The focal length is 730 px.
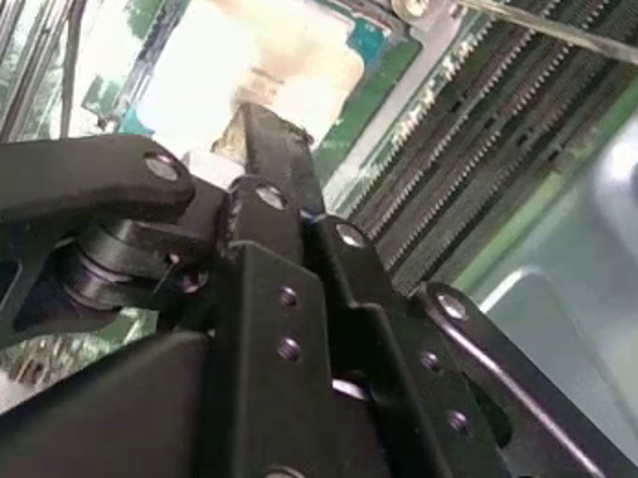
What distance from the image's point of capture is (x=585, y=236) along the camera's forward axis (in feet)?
0.650

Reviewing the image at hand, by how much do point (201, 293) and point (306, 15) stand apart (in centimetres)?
8.3

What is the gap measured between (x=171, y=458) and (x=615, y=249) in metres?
0.148

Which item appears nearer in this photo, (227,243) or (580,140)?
(227,243)

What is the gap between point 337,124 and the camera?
0.608ft

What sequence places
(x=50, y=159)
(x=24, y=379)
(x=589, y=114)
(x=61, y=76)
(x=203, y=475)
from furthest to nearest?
1. (x=24, y=379)
2. (x=589, y=114)
3. (x=61, y=76)
4. (x=50, y=159)
5. (x=203, y=475)

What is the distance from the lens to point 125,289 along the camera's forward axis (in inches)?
4.23

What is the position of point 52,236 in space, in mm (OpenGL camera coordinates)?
(-35, 0, -93)

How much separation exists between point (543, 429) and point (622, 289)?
86mm

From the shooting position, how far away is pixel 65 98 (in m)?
0.171

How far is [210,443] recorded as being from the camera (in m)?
0.069

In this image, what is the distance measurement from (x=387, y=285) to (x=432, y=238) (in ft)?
0.299

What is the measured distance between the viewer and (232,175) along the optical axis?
0.136 meters

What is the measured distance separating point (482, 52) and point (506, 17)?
1.6cm

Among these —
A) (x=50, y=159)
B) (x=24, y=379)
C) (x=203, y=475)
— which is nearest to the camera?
(x=203, y=475)

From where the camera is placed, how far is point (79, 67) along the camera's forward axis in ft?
0.547

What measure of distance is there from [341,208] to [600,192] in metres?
0.067

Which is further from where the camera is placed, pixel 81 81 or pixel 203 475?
pixel 81 81

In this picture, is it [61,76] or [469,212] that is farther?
[469,212]

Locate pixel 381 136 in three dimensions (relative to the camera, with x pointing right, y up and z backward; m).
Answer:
(0.016, 0.026, -0.190)

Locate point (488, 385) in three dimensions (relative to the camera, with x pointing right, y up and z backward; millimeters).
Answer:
(24, -21, -113)

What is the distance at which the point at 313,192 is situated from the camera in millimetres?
146

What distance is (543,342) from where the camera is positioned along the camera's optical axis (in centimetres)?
19.8
